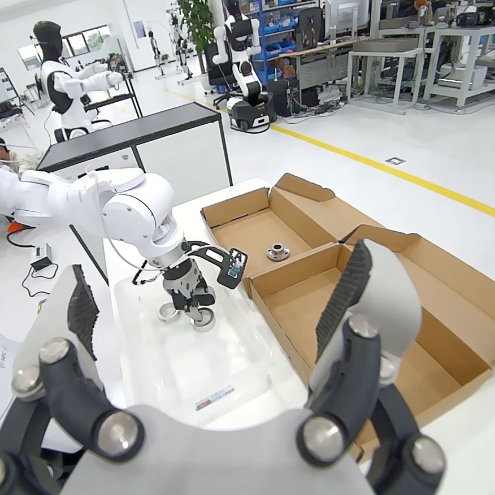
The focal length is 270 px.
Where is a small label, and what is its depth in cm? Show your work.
Location: (228, 390)
Edge pixels: (195, 407), (233, 388)
Apparent span = sqrt((233 - 195)^2 + (407 - 388)^2) = 42 px
True span: about 6.8 cm
Distance = focal length * true span / apparent span = 270 * 6.8 / 42 = 43.7 cm
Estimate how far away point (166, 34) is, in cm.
525.9
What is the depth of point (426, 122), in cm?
292.4
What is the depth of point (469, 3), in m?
2.698
